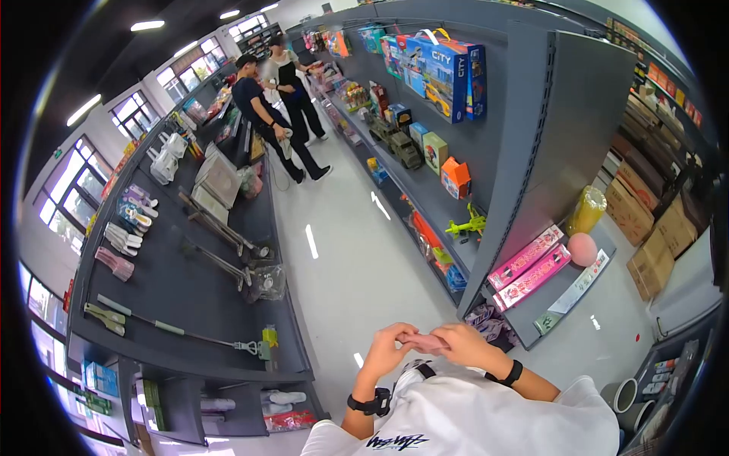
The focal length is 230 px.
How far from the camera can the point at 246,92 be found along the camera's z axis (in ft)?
4.834

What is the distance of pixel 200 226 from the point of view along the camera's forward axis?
1461mm

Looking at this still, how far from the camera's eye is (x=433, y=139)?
1285 millimetres

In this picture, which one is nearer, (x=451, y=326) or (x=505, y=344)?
(x=451, y=326)

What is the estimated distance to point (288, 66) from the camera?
2.143 meters

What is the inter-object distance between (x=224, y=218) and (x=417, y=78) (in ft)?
6.352

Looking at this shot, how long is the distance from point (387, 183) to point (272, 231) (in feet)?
4.167

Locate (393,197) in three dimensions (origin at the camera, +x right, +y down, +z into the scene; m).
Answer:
(0.162, -0.301, 1.966)

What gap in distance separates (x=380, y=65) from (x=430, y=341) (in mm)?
1691

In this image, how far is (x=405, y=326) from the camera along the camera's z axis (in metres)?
0.478

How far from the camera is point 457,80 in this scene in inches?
24.45

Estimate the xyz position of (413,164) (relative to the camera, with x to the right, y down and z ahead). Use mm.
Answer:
(255, -442, 1436)

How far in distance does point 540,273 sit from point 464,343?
1.500ft

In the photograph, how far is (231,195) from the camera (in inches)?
78.99

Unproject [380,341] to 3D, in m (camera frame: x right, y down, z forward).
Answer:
(0.013, 0.226, 0.451)

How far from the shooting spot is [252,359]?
125.8cm

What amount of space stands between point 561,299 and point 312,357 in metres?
1.654

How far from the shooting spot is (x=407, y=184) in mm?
1427

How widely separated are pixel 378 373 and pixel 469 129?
1041 millimetres
